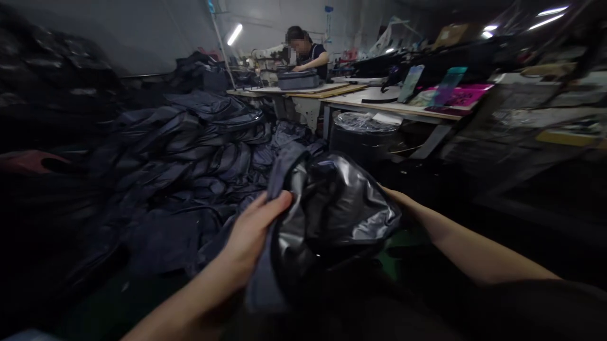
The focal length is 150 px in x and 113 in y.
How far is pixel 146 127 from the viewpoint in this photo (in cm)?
99.2

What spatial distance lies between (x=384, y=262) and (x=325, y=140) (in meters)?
1.152

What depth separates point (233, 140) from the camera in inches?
46.00

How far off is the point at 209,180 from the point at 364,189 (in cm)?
109.5

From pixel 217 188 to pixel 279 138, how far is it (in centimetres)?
67.3

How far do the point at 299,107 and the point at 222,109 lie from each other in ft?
1.964

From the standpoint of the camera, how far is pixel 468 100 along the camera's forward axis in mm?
702

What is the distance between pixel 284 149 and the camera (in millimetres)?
227

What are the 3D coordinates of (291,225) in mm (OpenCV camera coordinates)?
(-17, 77, 164)

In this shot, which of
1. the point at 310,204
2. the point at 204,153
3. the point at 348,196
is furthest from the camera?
the point at 204,153

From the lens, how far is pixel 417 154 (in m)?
0.894

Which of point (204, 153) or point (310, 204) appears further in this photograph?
point (204, 153)

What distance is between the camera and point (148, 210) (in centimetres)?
101.8

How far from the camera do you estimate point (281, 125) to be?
4.286ft

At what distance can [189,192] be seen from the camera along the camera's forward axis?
3.450ft

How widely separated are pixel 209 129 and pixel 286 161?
3.797 ft

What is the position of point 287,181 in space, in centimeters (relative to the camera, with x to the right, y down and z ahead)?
(-2.6, 1.5, 18.6)

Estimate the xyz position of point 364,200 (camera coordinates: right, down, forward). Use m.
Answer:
(0.128, 0.084, 0.336)

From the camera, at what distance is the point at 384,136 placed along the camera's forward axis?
82.3 cm

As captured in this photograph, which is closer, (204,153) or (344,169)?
(344,169)

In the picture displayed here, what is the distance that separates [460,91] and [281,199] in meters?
1.120

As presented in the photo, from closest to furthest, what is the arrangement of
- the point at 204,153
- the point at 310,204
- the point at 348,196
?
the point at 348,196, the point at 310,204, the point at 204,153
